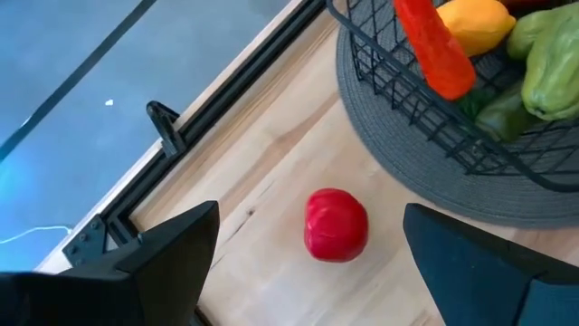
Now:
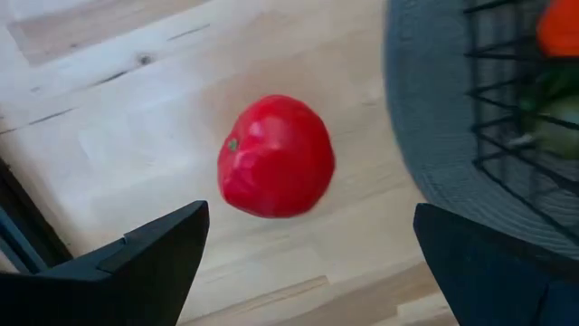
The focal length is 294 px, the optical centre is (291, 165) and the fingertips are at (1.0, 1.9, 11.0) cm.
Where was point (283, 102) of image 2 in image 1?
[321, 191]
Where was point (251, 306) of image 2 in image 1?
out of view
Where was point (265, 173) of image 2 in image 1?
[325, 225]
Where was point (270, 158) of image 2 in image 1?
[324, 217]
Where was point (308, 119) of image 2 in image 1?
[338, 192]
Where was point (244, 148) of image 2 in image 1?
[310, 219]
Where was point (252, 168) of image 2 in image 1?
[317, 225]
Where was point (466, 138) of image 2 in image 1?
[447, 162]
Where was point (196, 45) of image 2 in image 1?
[271, 193]
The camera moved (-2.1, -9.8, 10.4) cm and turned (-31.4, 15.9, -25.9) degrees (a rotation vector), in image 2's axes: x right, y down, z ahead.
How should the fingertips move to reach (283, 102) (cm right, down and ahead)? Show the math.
Match in image 1: (321, 191)
Lens distortion: small
With the camera's turn undone = (321, 191) rotated by (31.4, -15.9, 25.9) degrees = (262, 16)
Disparity in y = 16 − 102 = -86 px
Pixels from centre = 16 − 165 = -149 px
Depth = (focal length × move down − pixels from centre × move ahead) / disparity = (294 × (-9.8) − (-149) × 10.4) / (-86) = (-2881.2 − (-1549.6)) / (-86) = -1331.6 / (-86) = 15.5 cm
Right of the camera = (x − centre x) × depth / focal length = (283 − 291) × 15.5 / 294 = -0.4 cm
Down from the camera = (y − centre y) × depth / focal length = (102 − 165) × 15.5 / 294 = -3.3 cm
From the fingertips = (right, down, depth) − fingertips = (-0.4, -3.3, 15.5) − (1.0, 1.9, 11.0) = (-1.4, -5.2, 4.5) cm
Would the fingertips close on that exact spot? no
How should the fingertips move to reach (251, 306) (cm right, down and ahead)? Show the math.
Match in image 1: out of view, so can't triangulate
Estimated depth ≈ 24.9 cm
Right of the camera = (x − centre x) × depth / focal length = (251 − 291) × 24.9 / 294 = -3.4 cm
Down from the camera = (y − centre y) × depth / focal length = (306 − 165) × 24.9 / 294 = 11.9 cm
From the fingertips = (right, down, depth) − fingertips = (-3.4, 11.9, 24.9) − (1.0, 1.9, 11.0) = (-4.4, 10.0, 13.9) cm
Would the fingertips close on that exact spot? no
